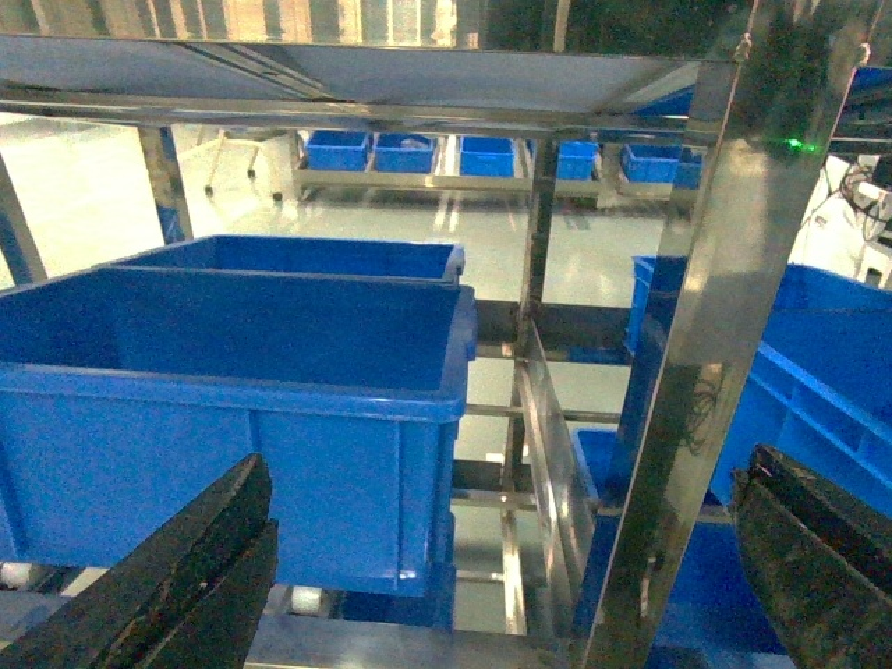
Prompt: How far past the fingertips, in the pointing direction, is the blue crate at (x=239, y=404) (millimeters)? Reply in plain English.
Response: That'd be 216 mm.

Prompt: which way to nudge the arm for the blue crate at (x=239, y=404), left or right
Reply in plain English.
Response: Left, I think.

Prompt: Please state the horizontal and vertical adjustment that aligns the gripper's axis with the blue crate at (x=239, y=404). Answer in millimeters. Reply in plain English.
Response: Shift 147 mm to the left and 143 mm down.

